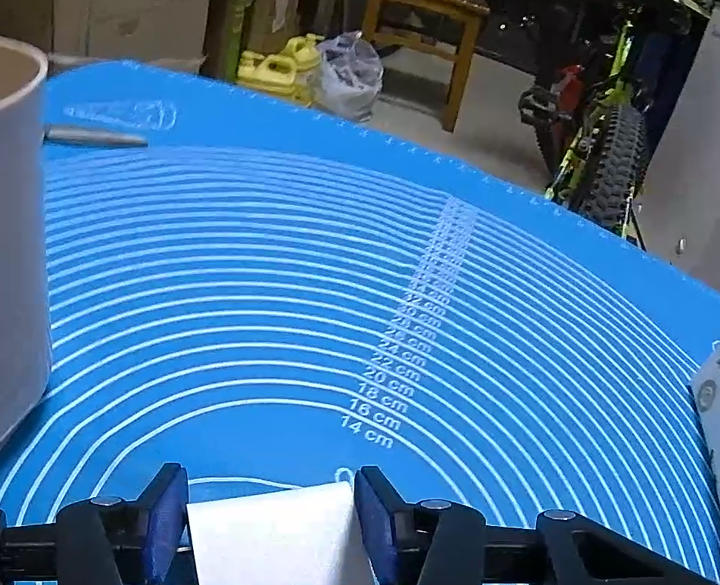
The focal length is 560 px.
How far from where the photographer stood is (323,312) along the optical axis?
0.250 m

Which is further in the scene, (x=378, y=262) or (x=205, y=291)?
(x=378, y=262)

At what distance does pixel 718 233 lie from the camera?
1.122 m

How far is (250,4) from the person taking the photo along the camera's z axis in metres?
1.201

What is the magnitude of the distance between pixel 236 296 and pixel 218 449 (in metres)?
0.081

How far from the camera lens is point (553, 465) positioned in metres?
0.215

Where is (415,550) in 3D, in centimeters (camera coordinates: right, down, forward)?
(1.1, 4.5, 9.2)

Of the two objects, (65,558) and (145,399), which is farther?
(145,399)

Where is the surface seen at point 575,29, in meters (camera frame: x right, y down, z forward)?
(1.123, -1.335, 2.504)

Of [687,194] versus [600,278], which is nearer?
[600,278]

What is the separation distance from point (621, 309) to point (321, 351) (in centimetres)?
20.3

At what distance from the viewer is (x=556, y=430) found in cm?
23.1

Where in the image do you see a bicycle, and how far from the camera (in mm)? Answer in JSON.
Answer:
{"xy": [610, 122], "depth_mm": 640}

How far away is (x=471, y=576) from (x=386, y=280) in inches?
8.38

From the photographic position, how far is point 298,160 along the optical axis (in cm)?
36.2

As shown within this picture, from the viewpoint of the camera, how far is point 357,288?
26.9 cm

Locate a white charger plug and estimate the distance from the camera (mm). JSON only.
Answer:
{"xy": [277, 558], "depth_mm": 113}

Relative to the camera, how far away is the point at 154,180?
0.305m

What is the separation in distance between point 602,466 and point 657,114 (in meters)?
1.805
